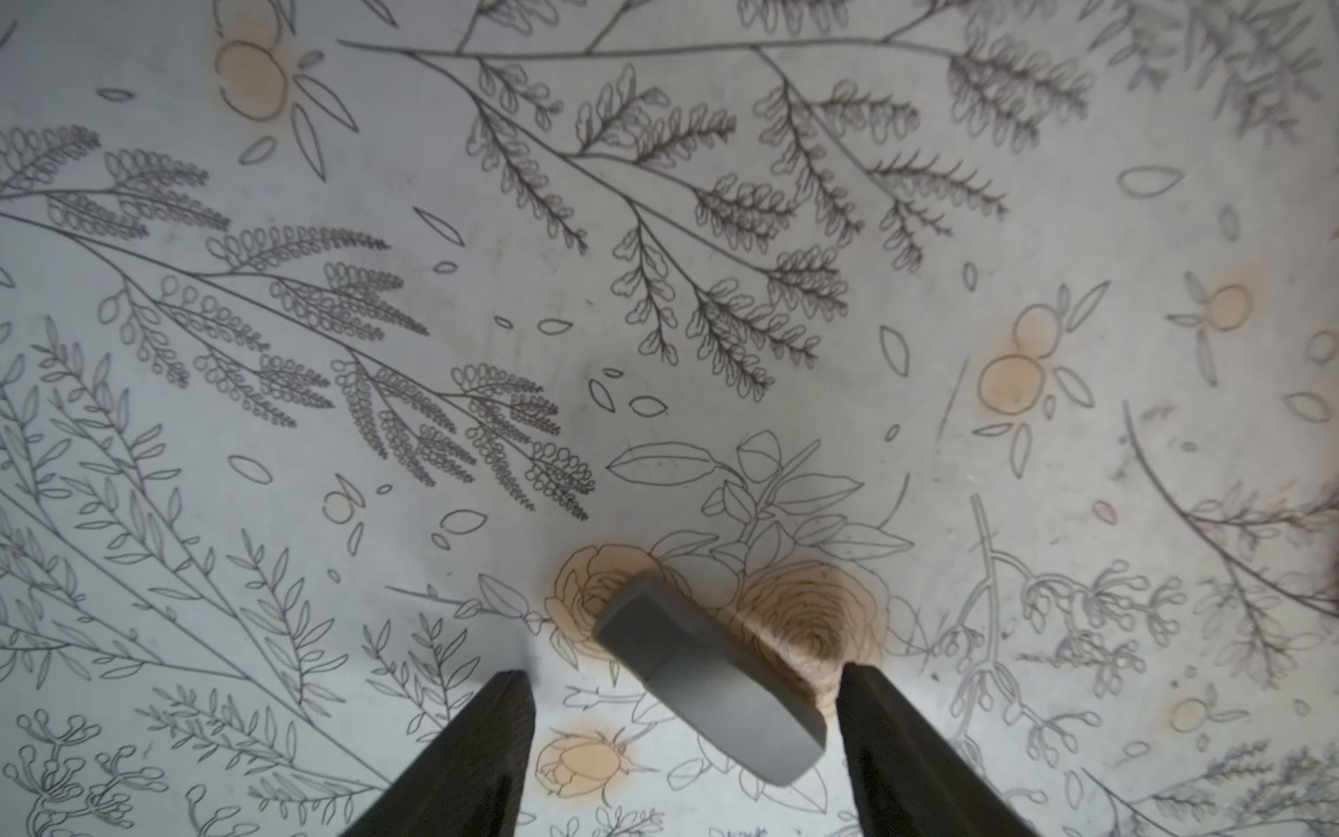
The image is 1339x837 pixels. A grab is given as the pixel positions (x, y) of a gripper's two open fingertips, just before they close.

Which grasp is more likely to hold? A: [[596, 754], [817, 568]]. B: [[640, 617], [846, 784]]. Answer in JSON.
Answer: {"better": "A", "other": "finger_hits_object"}

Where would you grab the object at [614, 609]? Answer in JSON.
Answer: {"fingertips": [[647, 739], [782, 607]]}

